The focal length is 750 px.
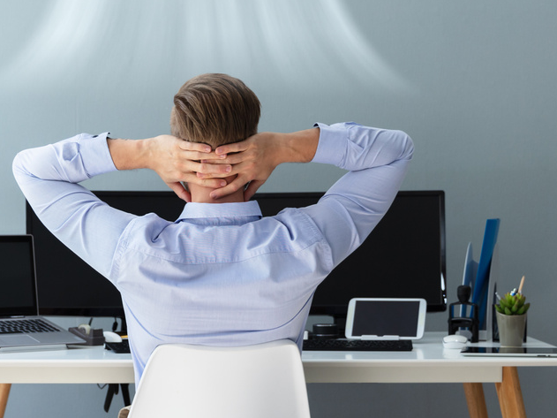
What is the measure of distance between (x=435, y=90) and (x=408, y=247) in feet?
1.78

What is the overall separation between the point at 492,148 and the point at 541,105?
21cm

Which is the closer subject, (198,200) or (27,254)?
(198,200)

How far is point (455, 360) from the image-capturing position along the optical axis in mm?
1790

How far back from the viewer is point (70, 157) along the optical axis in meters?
1.37

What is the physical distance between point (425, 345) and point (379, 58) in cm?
90

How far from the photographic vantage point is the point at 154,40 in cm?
229

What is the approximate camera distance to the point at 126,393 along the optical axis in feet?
6.96

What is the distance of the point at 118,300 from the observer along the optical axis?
6.86 ft

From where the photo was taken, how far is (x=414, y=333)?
6.81 ft

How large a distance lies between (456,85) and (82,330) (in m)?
1.35

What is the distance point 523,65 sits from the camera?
95.4 inches

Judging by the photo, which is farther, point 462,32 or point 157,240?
point 462,32

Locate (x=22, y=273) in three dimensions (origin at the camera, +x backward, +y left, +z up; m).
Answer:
(-2.00, 0.70, -0.18)

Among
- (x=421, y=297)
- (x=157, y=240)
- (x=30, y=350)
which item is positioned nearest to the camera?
(x=157, y=240)

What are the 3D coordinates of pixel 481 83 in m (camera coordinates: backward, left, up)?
(-2.41, -0.63, 0.39)

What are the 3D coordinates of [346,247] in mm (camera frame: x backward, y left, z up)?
(-1353, -118, -67)

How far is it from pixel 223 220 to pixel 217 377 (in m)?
0.27

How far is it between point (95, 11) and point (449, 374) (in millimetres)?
1455

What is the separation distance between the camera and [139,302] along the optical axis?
4.10 ft

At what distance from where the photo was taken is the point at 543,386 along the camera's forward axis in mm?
2458

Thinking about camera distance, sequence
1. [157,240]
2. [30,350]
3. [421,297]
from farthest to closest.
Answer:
[421,297]
[30,350]
[157,240]

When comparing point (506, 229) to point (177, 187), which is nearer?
point (177, 187)
